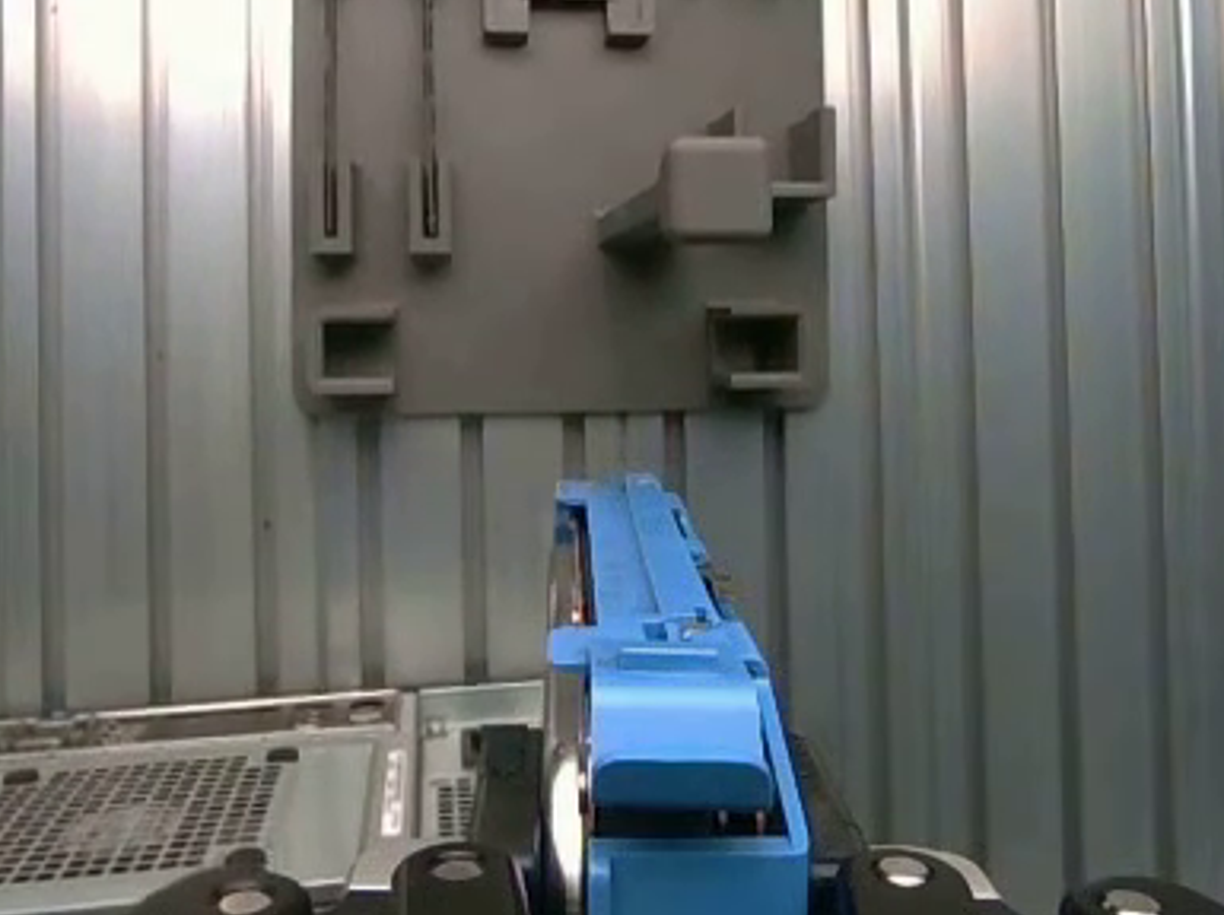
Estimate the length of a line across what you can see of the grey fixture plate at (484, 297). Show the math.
Actual span ≈ 20.0 cm
Edge pixels: (294, 133), (831, 133)
Span in pixels = 831 - 294 = 537 px
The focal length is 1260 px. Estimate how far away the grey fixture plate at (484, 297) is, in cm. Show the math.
Depth = focal length * actual span / span in pixels = 1260 * 20.0 / 537 = 46.9 cm
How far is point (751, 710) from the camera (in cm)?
11.3
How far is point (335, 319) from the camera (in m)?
0.441
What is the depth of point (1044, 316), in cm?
50.8
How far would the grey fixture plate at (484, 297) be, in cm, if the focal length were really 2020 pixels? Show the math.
Depth = focal length * actual span / span in pixels = 2020 * 20.0 / 537 = 75.2 cm
